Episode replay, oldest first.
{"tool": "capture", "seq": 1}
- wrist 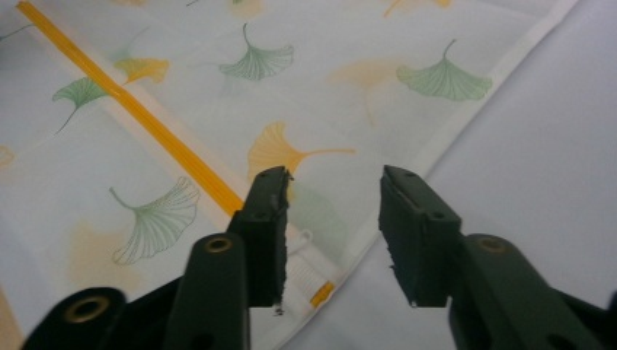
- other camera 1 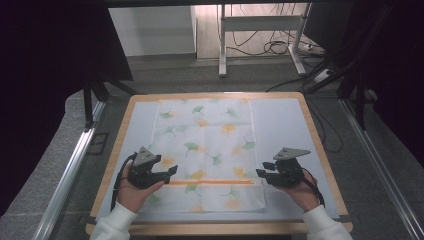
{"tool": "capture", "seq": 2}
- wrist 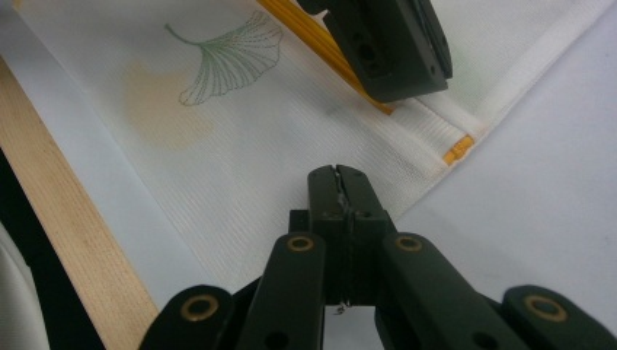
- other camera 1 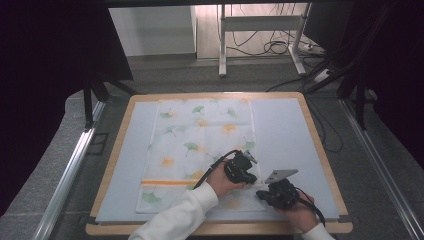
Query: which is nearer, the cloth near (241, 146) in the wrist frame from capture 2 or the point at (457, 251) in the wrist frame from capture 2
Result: The point at (457, 251) in the wrist frame from capture 2
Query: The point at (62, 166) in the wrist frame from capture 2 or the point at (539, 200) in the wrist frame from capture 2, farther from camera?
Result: The point at (62, 166) in the wrist frame from capture 2
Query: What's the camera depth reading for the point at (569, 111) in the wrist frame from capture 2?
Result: 11cm
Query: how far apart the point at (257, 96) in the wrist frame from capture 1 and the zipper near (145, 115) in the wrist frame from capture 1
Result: 8cm
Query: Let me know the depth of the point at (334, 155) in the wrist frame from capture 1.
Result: 18cm
